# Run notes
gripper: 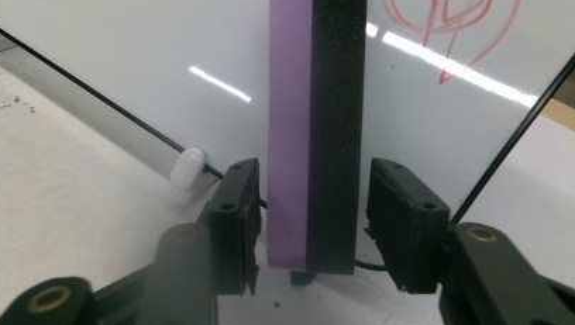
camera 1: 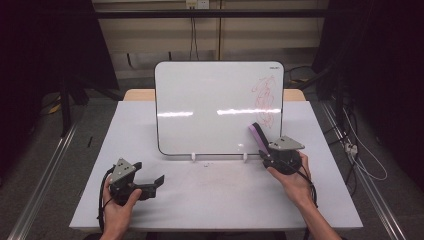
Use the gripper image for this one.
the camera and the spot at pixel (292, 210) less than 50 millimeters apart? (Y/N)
N
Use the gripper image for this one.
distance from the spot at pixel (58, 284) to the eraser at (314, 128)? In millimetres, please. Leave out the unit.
63
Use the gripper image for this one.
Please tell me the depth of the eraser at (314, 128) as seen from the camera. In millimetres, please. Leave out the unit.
81
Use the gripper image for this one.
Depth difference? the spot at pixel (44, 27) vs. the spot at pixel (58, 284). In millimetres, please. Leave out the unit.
110
